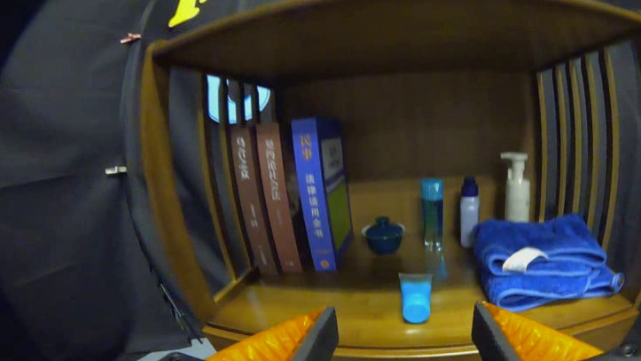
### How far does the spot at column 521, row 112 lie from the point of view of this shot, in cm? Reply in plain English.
The distance between the lens and the spot at column 521, row 112 is 47.9 cm.

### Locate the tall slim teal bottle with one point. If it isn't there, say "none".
column 433, row 216

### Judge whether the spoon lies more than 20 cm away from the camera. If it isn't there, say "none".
none

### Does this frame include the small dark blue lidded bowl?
Yes.

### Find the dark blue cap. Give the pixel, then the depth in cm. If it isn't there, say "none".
column 470, row 186, 45.4 cm

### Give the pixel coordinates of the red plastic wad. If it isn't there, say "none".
none

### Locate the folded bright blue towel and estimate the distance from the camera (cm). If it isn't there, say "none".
column 543, row 261, 25.5 cm

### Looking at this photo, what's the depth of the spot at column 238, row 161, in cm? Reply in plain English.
Looking through the camera, the spot at column 238, row 161 is about 45.4 cm away.

